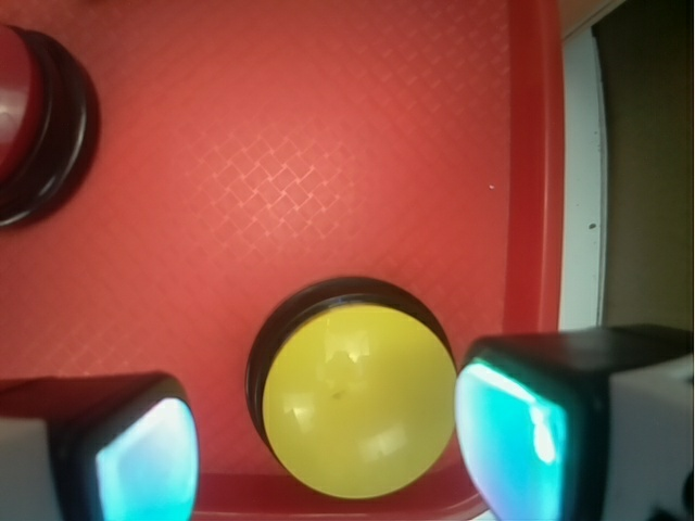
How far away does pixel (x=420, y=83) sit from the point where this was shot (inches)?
6.3
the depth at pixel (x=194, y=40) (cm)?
15.1
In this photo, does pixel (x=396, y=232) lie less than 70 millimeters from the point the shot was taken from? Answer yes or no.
no
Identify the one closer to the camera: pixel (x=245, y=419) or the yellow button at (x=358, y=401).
yellow button at (x=358, y=401)
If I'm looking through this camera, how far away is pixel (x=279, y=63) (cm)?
15.4
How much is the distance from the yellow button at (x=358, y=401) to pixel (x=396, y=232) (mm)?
75
